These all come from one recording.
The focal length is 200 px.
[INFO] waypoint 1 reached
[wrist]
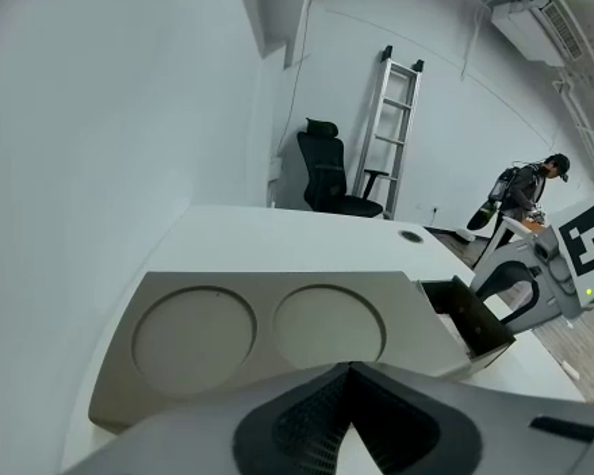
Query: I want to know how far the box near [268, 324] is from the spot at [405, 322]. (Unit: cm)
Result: 10.3 centimeters
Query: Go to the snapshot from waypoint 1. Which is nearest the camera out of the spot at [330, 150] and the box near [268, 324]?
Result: The box near [268, 324]
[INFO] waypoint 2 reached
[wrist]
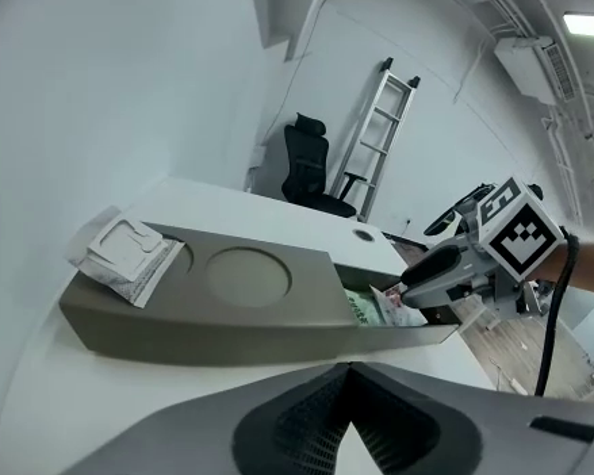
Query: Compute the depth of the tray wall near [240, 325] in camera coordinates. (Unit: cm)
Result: 14.3 centimeters
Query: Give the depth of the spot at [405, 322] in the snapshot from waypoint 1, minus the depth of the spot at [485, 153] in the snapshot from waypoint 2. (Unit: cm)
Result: -200.6 centimeters
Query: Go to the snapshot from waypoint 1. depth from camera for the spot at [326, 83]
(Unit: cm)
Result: 171.9 centimeters
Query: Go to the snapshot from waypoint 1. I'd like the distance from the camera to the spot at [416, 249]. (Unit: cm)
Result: 40.3 centimeters
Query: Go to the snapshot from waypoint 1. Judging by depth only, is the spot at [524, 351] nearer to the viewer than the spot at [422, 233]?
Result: Yep
